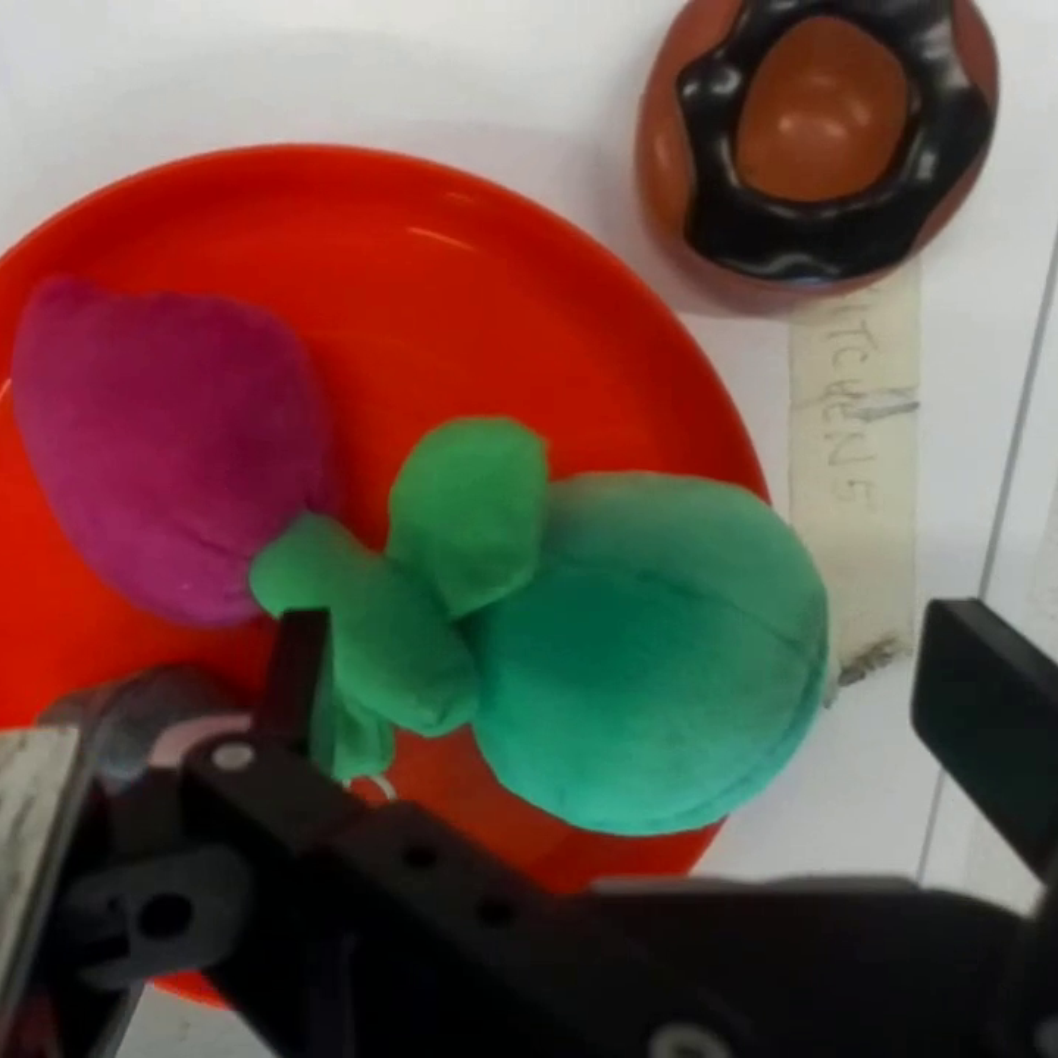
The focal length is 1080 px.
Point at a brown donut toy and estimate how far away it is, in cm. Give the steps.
Pixel: (716, 219)
Edge pixels: (634, 157), (986, 157)
Apparent size = 986 - 634 = 352 px
Physical size: about 5.8 cm
Distance = focal length * physical size / apparent size = 1080 * 5.8 / 352 = 17.8 cm
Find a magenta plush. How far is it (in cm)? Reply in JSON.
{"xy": [172, 448], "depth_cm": 18.6}
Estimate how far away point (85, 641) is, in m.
0.24
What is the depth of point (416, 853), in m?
0.09
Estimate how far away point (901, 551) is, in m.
0.23
